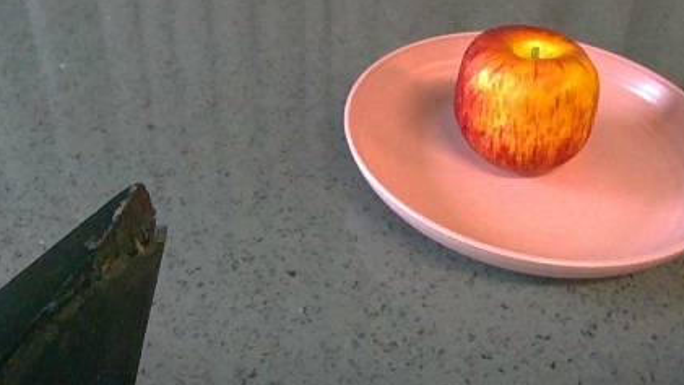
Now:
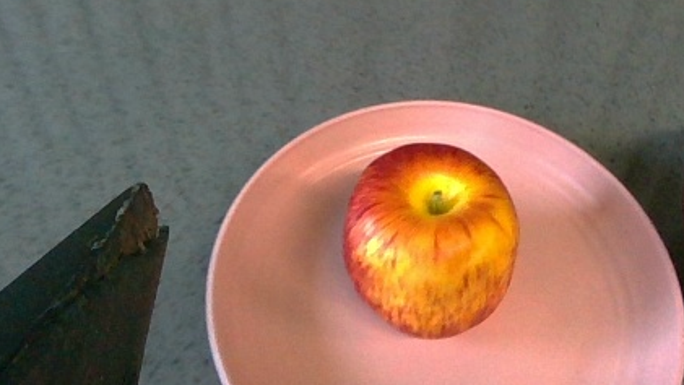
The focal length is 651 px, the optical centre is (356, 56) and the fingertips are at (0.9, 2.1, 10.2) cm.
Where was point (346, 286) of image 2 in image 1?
[450, 141]
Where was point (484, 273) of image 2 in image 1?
[572, 100]
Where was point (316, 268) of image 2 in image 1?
[424, 135]
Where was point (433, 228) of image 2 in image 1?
[533, 61]
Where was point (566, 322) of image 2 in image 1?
[634, 183]
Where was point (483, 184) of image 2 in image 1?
[572, 46]
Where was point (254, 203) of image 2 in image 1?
[377, 79]
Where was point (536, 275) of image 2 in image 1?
[609, 154]
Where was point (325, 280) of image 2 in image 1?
[432, 141]
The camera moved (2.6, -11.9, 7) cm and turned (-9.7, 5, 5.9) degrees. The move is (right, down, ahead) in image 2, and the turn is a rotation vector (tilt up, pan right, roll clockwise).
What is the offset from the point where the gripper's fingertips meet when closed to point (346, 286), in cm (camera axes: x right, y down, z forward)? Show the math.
Same point in image 1: (450, 141)
Lens distortion: small
Corrected for the turn = (450, 141) rotated by (9.7, -5, -5.9) degrees = (395, 23)
Parallax in y = 23 - 286 = -263 px
Pixels from centre = 23 - 56 = -33 px
Depth = (focal length * move down - pixels from centre * move ahead) / parallax = (651 * (-11.9) - (-33) * 7) / (-263) = (-7746.9 - (-231)) / (-263) = -7515.9 / (-263) = 28.6 cm
Right of the camera = (x - centre x) * depth / focal length = (346 - 356) * 28.6 / 651 = -0.4 cm
Down from the camera = (y - centre y) * depth / focal length = (286 - 56) * 28.6 / 651 = 10.1 cm
Offset = (right, down, depth) - fingertips = (-0.4, 10.1, 28.6) - (0.9, 2.1, 10.2) = (-1.3, 8.0, 18.4) cm
Between the fingers? no
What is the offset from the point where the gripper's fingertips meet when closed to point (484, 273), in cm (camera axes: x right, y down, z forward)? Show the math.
Same point in image 1: (572, 100)
Lens distortion: small
Corrected for the turn = (572, 100) rotated by (9.7, -5, -5.9) degrees = (509, -29)
Parallax in y = -29 - 273 = -302 px
Pixels from centre = -29 - 56 = -85 px
Depth = (focal length * move down - pixels from centre * move ahead) / parallax = (651 * (-11.9) - (-85) * 7) / (-302) = (-7746.9 - (-595)) / (-302) = -7151.9 / (-302) = 23.7 cm
Right of the camera = (x - centre x) * depth / focal length = (484 - 356) * 23.7 / 651 = 4.7 cm
Down from the camera = (y - centre y) * depth / focal length = (273 - 56) * 23.7 / 651 = 7.9 cm
Offset = (right, down, depth) - fingertips = (4.7, 7.9, 23.7) - (0.9, 2.1, 10.2) = (3.8, 5.8, 13.5) cm
Between the fingers? no
